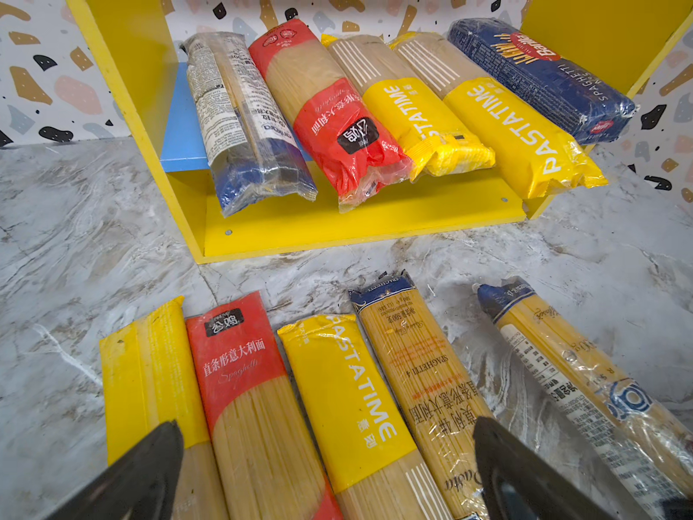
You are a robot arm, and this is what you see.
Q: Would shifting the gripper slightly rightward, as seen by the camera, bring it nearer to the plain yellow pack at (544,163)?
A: yes
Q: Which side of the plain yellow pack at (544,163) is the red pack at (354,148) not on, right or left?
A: right
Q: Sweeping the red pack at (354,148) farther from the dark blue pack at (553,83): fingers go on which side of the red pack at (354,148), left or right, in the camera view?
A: right
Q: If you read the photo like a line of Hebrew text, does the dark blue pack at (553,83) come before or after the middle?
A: before
